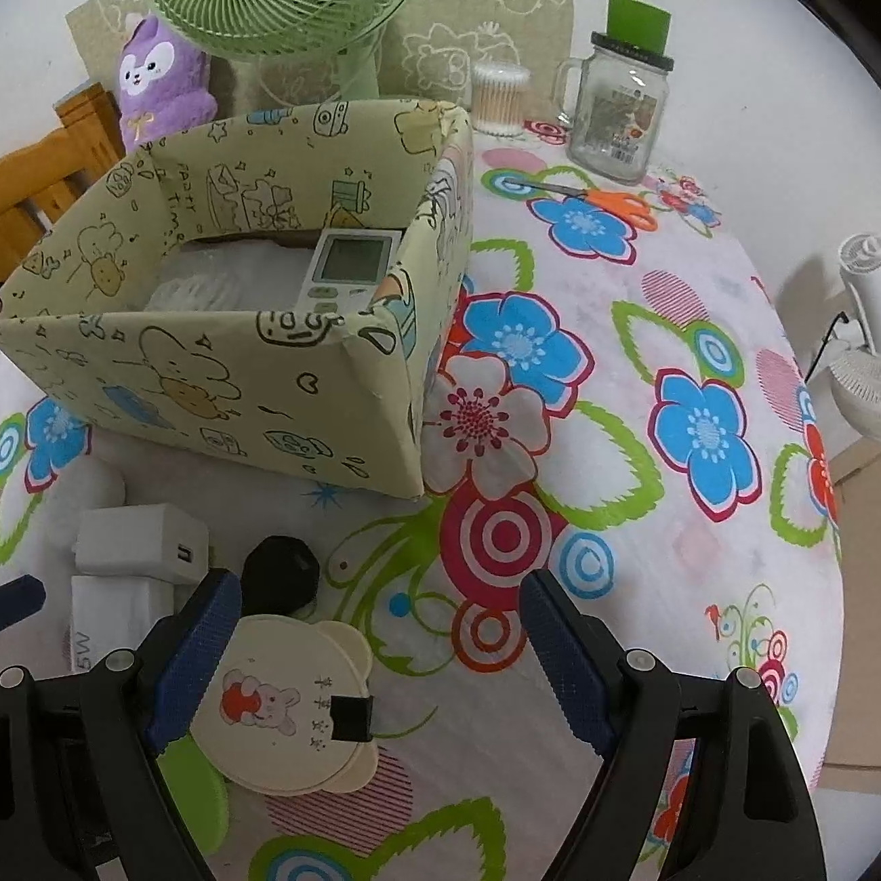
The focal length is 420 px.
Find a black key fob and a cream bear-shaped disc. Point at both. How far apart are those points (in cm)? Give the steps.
Black key fob: at (281, 577), depth ~ 15.8 cm
Cream bear-shaped disc: at (294, 698), depth ~ 13.4 cm
Offset in the image plane ~ 4.2 cm
Depth offset = 15.8 - 13.4 = 2.4 cm
Distance = sqrt(offset in the image plane**2 + depth offset**2) = sqrt(4.2**2 + 2.4**2) = 4.8 cm
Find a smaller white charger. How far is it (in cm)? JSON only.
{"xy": [141, 538], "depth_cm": 13.5}
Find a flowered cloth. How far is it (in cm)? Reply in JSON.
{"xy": [619, 474], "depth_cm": 16.5}
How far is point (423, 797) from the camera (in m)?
0.12
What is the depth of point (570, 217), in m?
0.24
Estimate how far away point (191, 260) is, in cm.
23.4
